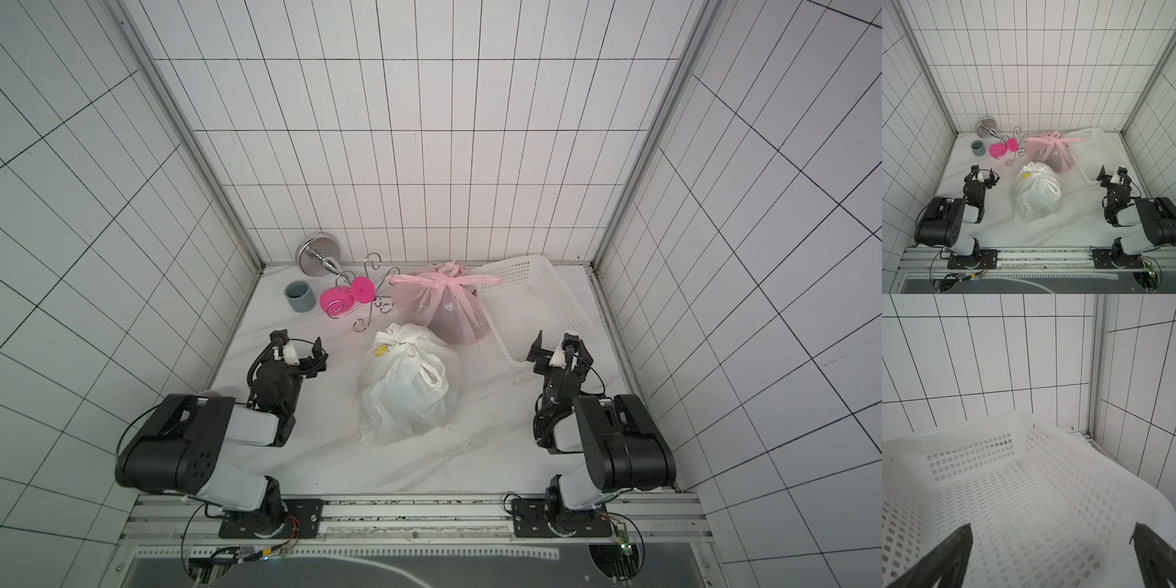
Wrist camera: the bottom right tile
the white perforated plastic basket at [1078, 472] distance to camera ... 0.244 metres
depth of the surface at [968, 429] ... 0.365 metres
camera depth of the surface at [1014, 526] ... 0.262 metres
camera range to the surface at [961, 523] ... 0.280 metres
